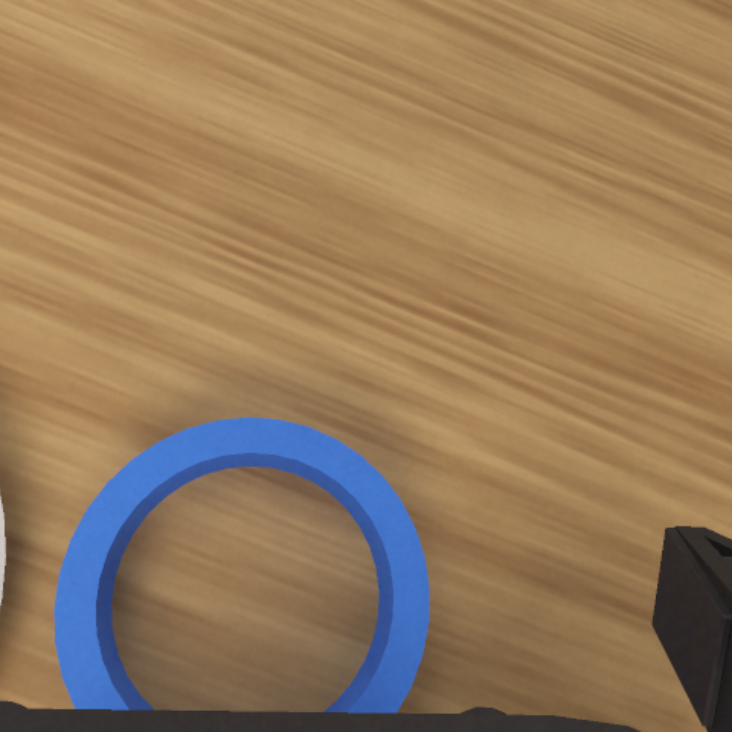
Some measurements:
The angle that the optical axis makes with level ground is 72°.
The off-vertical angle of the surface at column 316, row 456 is 89°.
